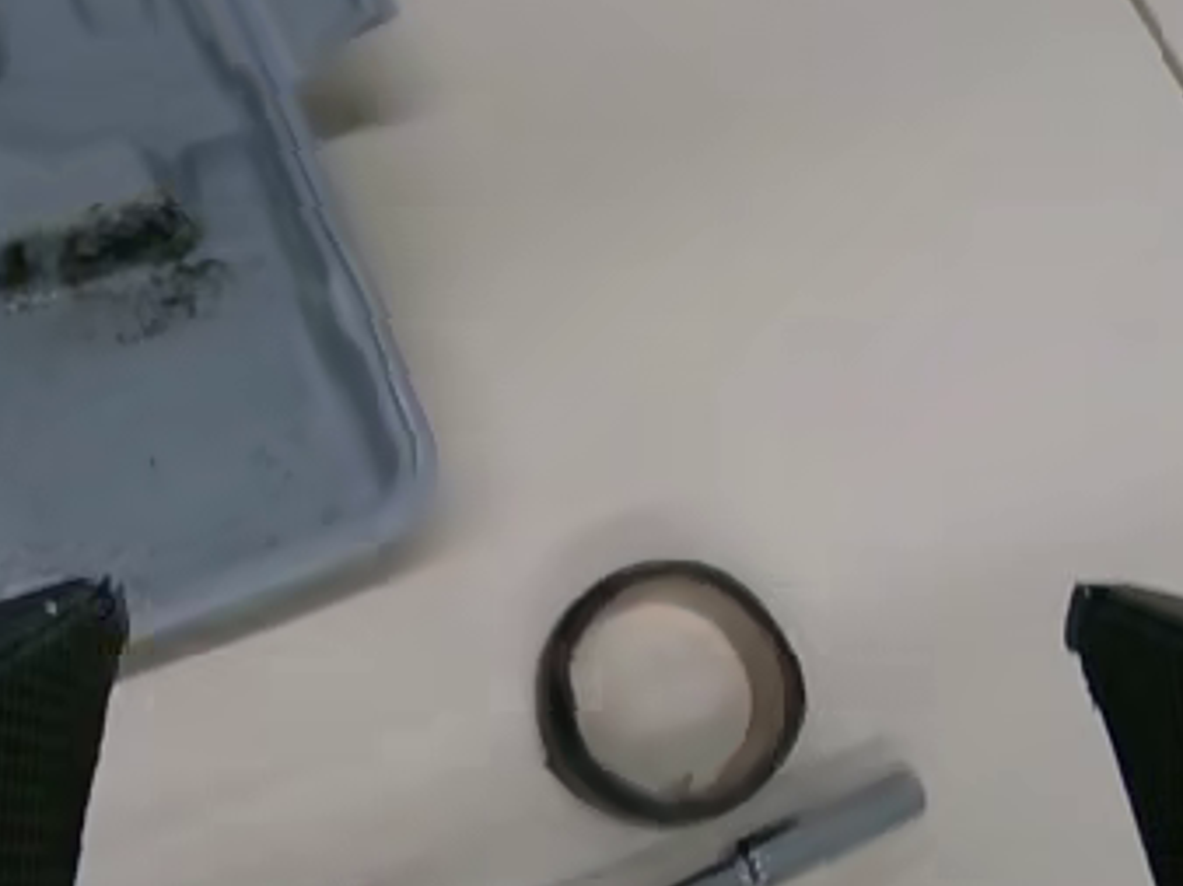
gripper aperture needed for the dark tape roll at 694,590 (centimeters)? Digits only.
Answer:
4.1
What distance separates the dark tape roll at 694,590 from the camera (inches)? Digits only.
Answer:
9.0
